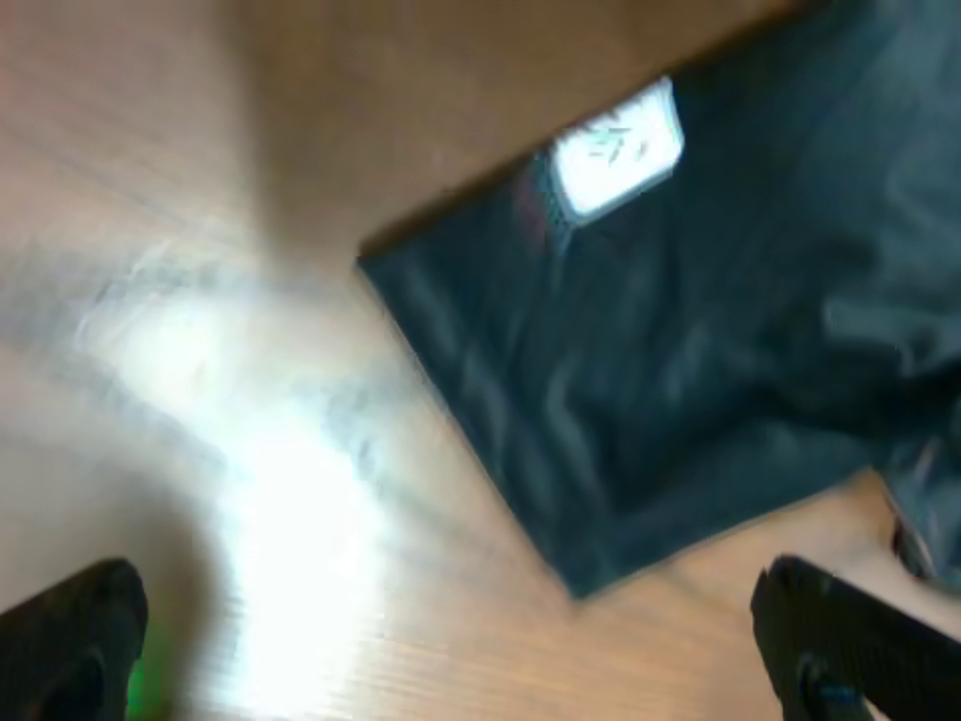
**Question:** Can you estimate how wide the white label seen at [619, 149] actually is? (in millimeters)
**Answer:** I'd put it at 25 mm.

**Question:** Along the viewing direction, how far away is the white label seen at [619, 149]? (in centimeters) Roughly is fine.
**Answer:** Its depth is about 19 cm.

